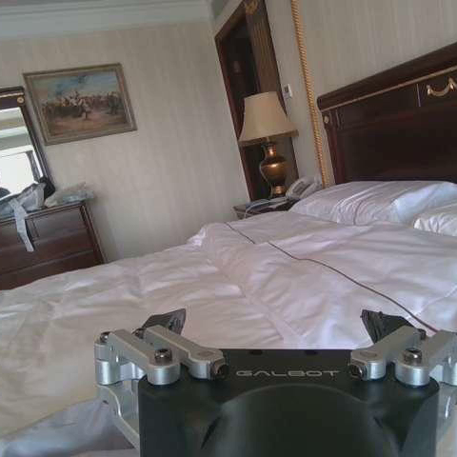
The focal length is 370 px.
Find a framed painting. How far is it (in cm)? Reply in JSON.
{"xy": [80, 104], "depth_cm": 336.4}
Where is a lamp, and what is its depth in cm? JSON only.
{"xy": [268, 124], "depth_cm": 251.0}
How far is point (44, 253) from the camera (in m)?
2.975
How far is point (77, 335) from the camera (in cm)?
98.0
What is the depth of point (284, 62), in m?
2.643
